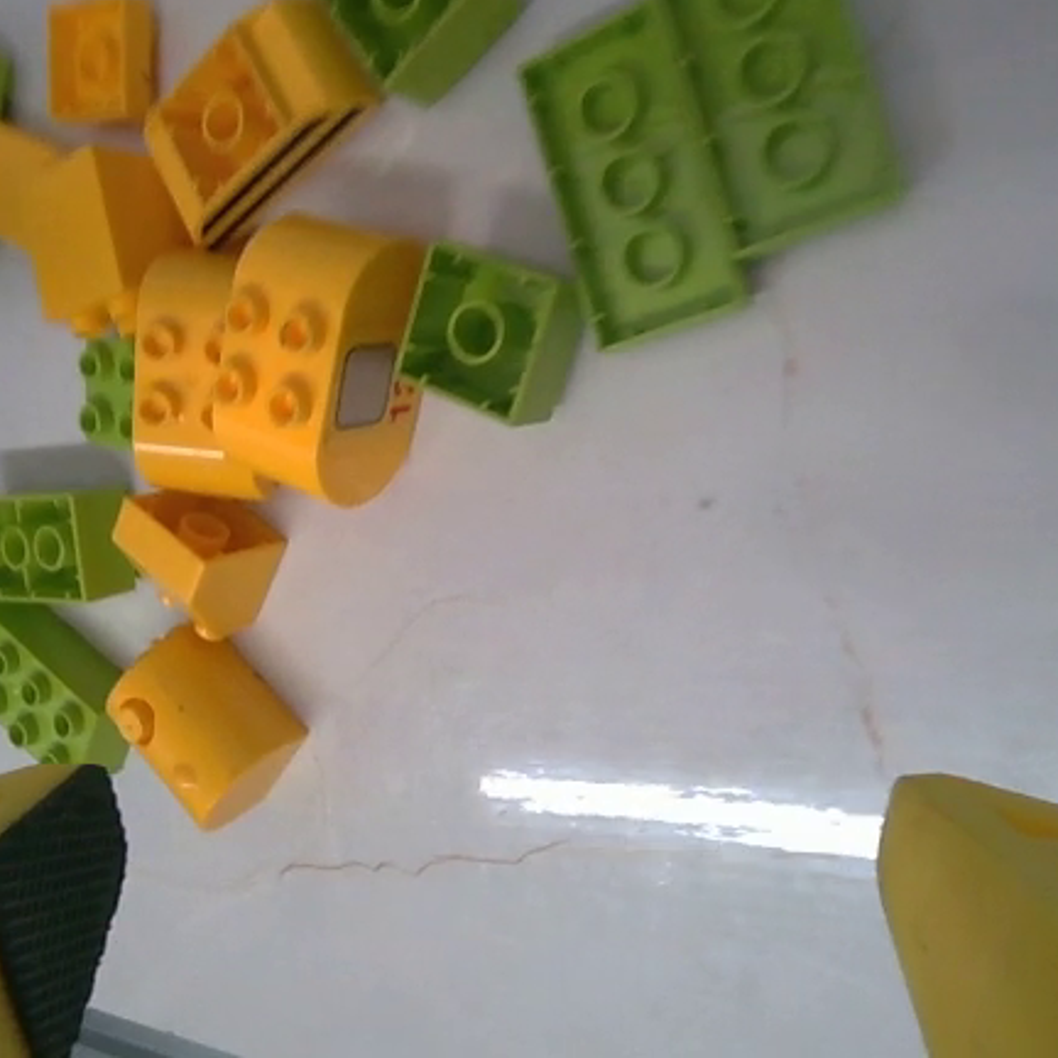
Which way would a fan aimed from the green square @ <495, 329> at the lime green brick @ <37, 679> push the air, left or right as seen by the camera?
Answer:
left
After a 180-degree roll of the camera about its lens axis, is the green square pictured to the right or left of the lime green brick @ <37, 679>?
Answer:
left
